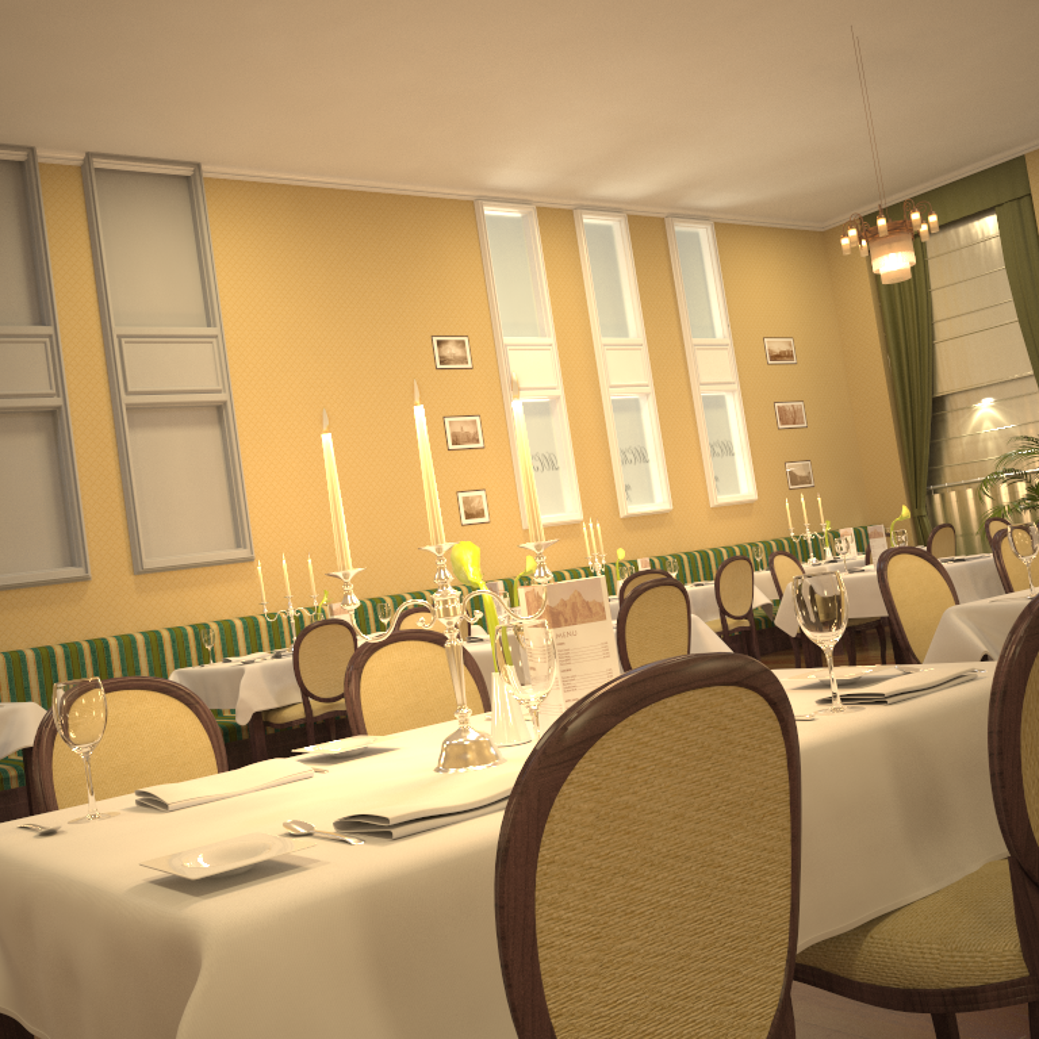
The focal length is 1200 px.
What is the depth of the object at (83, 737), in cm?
198.5
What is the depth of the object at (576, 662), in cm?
210.7
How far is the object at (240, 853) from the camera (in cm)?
141.0
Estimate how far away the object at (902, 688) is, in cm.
209.6
